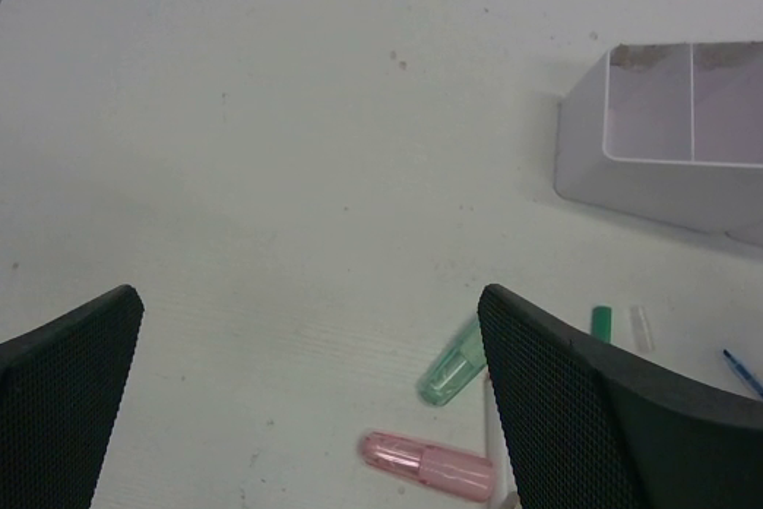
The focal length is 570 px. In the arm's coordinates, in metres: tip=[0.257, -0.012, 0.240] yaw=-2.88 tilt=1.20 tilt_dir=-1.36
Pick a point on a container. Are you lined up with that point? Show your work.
Container: at (690, 155)
Spot straight below the gripper: (267, 395)
Gap right in the image ≈ 0.258 m
Gap up in the image ≈ 0.143 m
Image right, in the arm's axes = (cos(yaw), sin(yaw)) = (cos(-2.88), sin(-2.88)) = (-0.966, -0.259)
Image up, in the arm's axes = (-sin(yaw), cos(yaw)) = (0.259, -0.966)
Move = gap right × image right + gap up × image up = 0.258 × (-0.966, -0.259) + 0.143 × (0.259, -0.966) = (-0.212, -0.205) m
New position = tip + move = (0.257, -0.012) + (-0.212, -0.205) = (0.045, -0.217) m
Distance to move = √((-0.212)² + (-0.205)²) = 0.295 m
Lined up (within 0.02 m)? 0.295 ≥ 0.02, so no
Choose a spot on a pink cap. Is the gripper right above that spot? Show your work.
Pink cap: at (427, 465)
Spot straight below the gripper: (267, 395)
Gap right in the image ≈ 0.101 m
Gap up in the image ≈ -0.041 m
Image right, in the arm's axes = (cos(yaw), sin(yaw)) = (cos(-2.88), sin(-2.88)) = (-0.966, -0.259)
Image up, in the arm's axes = (-sin(yaw), cos(yaw)) = (0.259, -0.966)
Move = gap right × image right + gap up × image up = 0.101 × (-0.966, -0.259) + (-0.041) × (0.259, -0.966) = (-0.108, 0.013) m
New position = tip + move = (0.257, -0.012) + (-0.108, 0.013) = (0.149, 0.001) m
Distance to move = √((-0.108)² + 0.013²) = 0.109 m
Lined up (within 0.02 m)? 0.109 ≥ 0.02, so no
